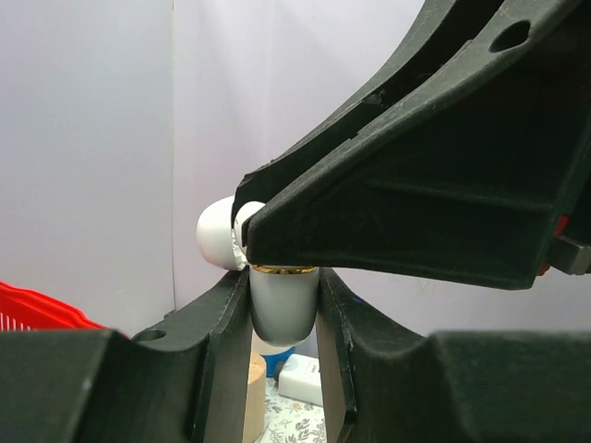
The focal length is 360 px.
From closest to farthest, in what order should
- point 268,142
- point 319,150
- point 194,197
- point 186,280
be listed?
point 319,150 → point 268,142 → point 194,197 → point 186,280

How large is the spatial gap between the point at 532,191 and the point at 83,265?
0.75m

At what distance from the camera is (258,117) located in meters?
0.76

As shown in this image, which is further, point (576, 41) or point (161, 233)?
point (161, 233)

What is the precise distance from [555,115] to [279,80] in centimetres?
69.8

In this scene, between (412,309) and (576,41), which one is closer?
(576,41)

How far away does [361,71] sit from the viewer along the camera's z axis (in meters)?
0.67

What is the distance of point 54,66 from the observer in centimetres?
58.3

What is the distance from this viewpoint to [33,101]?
0.56m

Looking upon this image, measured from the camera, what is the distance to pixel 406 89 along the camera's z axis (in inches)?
4.39

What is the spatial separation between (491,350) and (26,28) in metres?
0.72

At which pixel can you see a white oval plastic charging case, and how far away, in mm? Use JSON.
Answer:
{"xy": [282, 318], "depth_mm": 109}

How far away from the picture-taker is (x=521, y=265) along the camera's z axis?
0.329ft

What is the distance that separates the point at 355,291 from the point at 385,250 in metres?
0.67

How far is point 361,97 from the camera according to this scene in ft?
0.37

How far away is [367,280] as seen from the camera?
737 millimetres

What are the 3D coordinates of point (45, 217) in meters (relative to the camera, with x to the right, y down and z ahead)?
(-0.408, -0.013, 0.604)

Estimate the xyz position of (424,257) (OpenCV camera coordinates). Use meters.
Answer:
(0.039, 0.009, 0.102)
